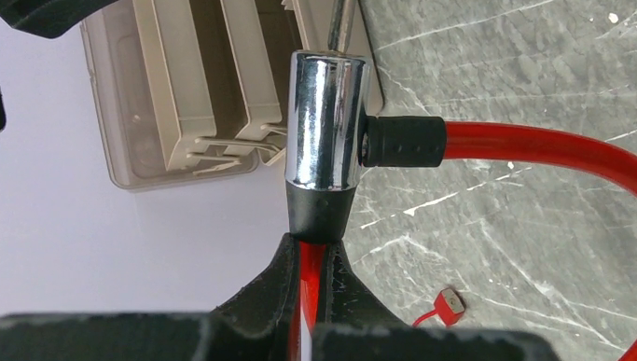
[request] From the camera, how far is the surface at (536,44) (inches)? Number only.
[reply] 13.6
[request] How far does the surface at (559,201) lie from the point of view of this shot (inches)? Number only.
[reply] 13.5
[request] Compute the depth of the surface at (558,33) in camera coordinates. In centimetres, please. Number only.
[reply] 32.7
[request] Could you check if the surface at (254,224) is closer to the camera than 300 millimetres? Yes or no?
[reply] no
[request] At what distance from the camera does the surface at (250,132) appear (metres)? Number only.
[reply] 0.528
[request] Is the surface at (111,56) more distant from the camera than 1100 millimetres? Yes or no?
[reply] no
